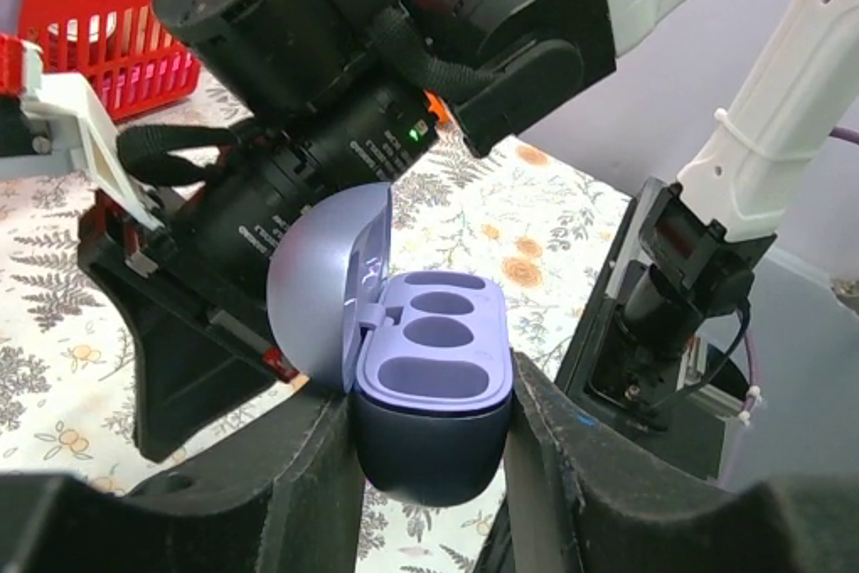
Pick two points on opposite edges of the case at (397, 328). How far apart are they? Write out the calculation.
True size ≈ 5.5 cm
Endpoints: (315, 206), (494, 473)
Size in pixels = √((494 - 315)² + (473 - 206)²) = 321 px
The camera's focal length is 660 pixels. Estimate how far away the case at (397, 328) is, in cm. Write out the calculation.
Depth = focal length · true size / size in pixels = 660 · 5.5 / 321 = 11.3 cm
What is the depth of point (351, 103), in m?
0.258
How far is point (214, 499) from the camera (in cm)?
6.4
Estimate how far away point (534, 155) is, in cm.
76.4
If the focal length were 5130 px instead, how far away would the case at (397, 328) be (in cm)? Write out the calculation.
Depth = focal length · true size / size in pixels = 5130 · 5.5 / 321 = 87.9 cm
